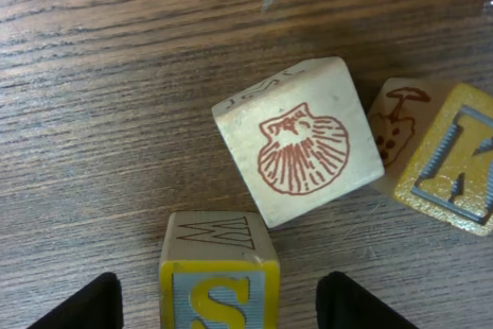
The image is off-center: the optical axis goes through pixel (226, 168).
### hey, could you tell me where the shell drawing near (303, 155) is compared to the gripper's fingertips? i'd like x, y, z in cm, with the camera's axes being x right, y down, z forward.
(1.8, -3.7, -1.9)

